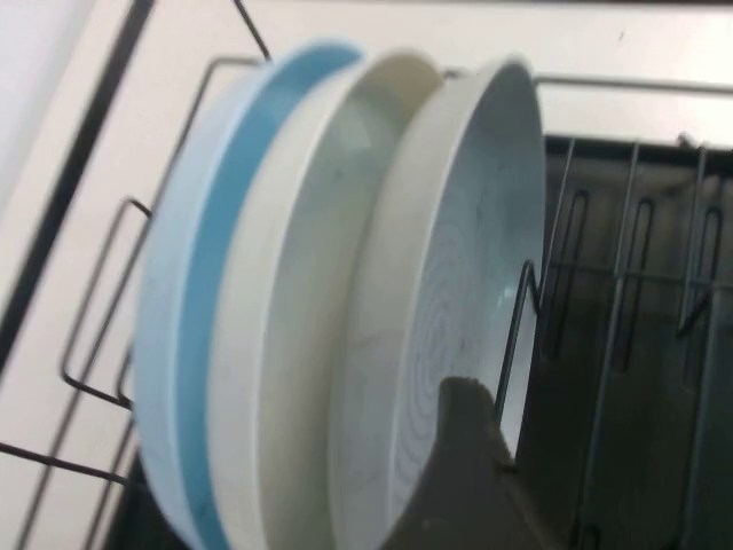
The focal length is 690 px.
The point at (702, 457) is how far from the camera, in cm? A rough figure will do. Roughly 29 cm from the viewpoint.
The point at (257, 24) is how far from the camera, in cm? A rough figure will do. Roughly 47 cm from the viewpoint.
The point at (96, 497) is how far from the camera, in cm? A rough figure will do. Roughly 37 cm from the viewpoint.
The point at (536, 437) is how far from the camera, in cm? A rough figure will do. Roughly 31 cm from the viewpoint.
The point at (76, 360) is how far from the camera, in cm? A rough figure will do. Roughly 42 cm from the viewpoint.
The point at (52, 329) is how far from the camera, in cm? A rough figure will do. Roughly 43 cm from the viewpoint.
